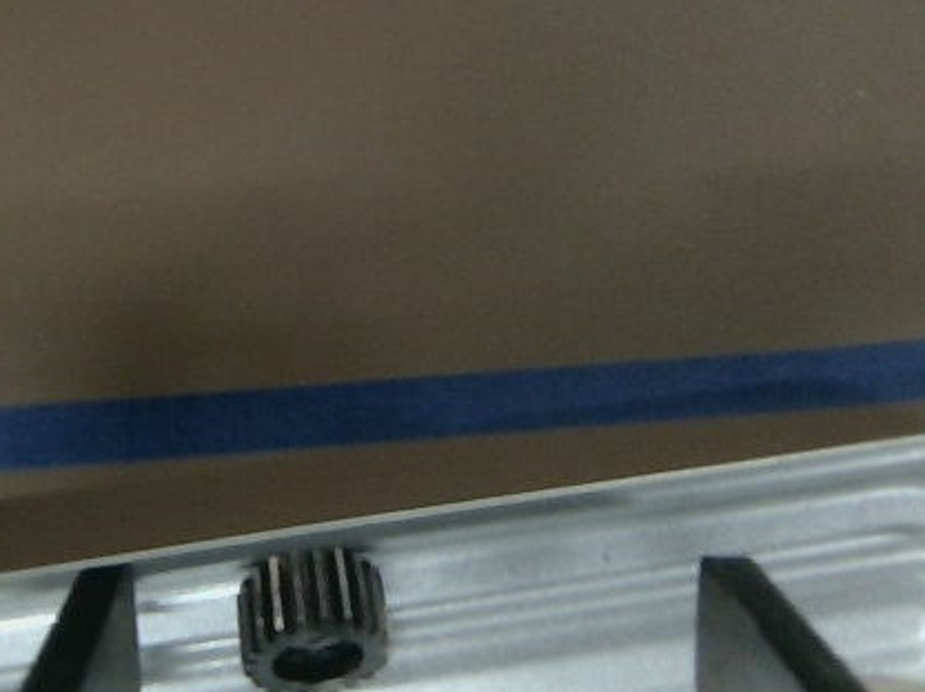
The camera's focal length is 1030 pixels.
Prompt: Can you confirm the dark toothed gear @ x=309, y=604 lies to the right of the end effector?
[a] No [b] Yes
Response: [a]

